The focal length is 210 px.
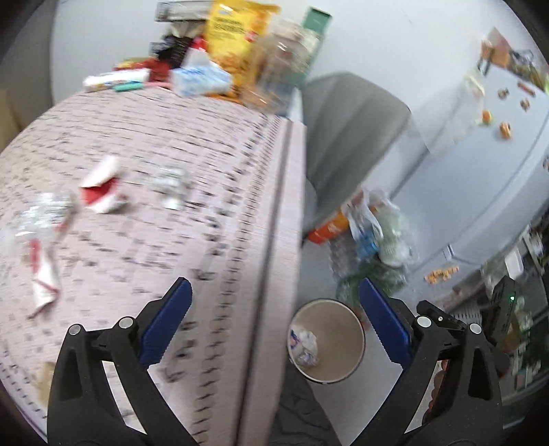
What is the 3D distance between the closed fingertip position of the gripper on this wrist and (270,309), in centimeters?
6.6

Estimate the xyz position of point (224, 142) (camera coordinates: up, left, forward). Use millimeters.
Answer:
(124, 79, 316)

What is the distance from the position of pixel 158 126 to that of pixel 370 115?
0.62m

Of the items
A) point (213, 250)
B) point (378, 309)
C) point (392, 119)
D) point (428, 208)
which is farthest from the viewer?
point (428, 208)

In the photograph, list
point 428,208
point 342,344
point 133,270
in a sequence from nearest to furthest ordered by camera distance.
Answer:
point 133,270, point 342,344, point 428,208

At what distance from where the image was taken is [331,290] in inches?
41.93

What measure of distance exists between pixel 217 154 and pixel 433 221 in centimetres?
95.1

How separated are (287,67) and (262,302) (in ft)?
1.43

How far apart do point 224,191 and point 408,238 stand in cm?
89.5

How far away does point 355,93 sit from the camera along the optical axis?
2.110 ft

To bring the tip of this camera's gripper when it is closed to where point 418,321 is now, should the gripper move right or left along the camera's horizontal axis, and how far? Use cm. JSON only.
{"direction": "right", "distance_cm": 5.8}

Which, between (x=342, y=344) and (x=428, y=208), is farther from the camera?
(x=428, y=208)

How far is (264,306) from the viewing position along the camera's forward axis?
178mm

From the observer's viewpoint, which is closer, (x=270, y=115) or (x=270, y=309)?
(x=270, y=309)

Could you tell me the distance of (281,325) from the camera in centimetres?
17.2

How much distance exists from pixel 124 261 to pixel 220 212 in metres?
0.12

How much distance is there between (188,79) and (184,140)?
0.20m

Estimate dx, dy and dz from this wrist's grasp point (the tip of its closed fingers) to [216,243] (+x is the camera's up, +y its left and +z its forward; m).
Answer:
(0.012, 0.057, 0.072)

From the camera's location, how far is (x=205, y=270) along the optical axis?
7.11 inches

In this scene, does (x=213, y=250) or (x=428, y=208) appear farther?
(x=428, y=208)

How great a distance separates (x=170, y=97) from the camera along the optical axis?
1.236ft

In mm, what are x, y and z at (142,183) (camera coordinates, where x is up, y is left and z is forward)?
(44, 159, 217)

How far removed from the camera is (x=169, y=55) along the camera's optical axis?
56.6cm

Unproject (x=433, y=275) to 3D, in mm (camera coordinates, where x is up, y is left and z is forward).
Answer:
(-258, -734, 743)

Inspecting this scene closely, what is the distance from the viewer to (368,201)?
102.1cm

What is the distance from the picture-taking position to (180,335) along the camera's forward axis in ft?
0.45

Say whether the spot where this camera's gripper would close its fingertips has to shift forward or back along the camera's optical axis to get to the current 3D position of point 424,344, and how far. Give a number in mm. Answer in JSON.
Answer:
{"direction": "back", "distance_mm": 80}
